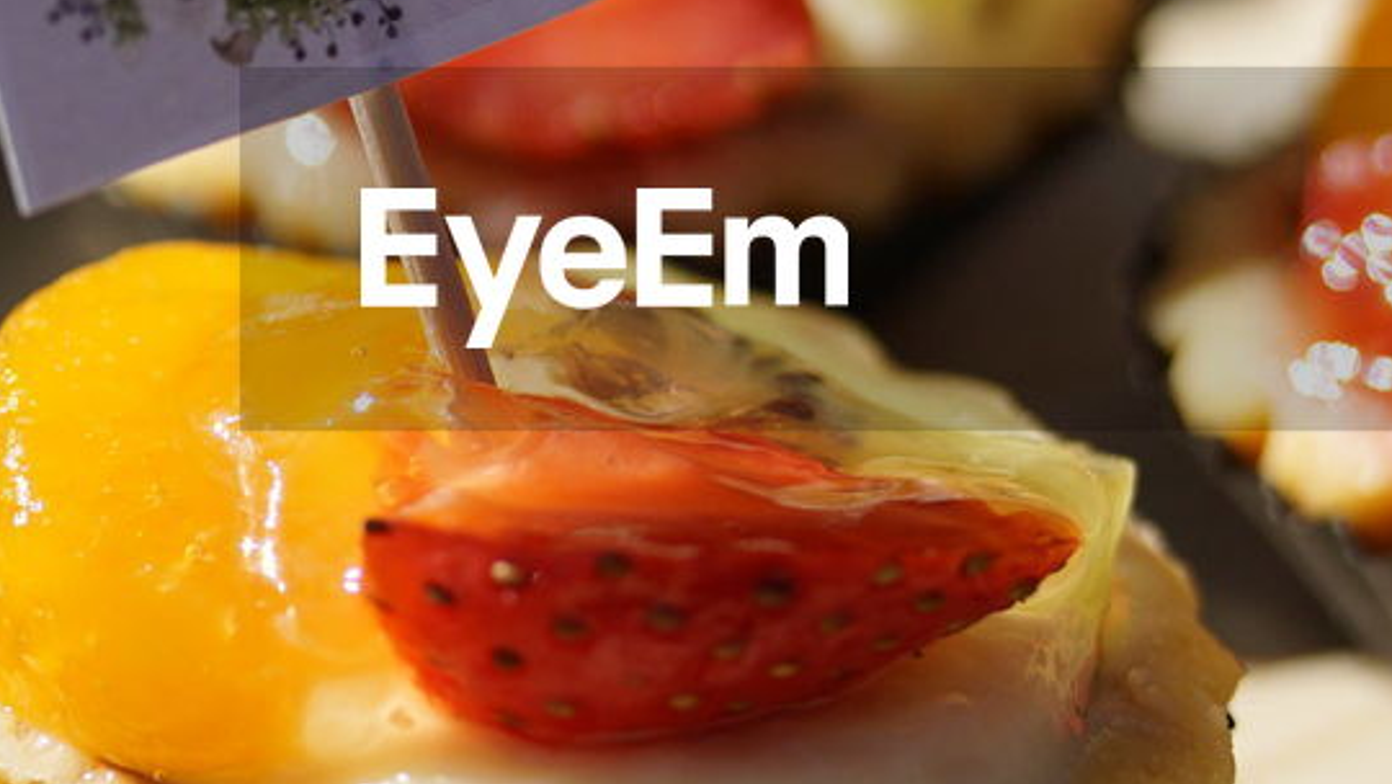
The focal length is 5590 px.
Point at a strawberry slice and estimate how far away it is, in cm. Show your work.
Location: (676, 578)
Edges: (364, 591), (1065, 558)
Size in pixels = sqrt((1065 - 364)^2 + (591 - 558)^2) = 702 px
Physical size ≈ 3.2 cm
Distance = focal length * physical size / size in pixels = 5590 * 3.2 / 702 = 25.5 cm
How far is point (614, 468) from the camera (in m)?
0.262
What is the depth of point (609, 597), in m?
0.255
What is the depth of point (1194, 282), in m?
0.320
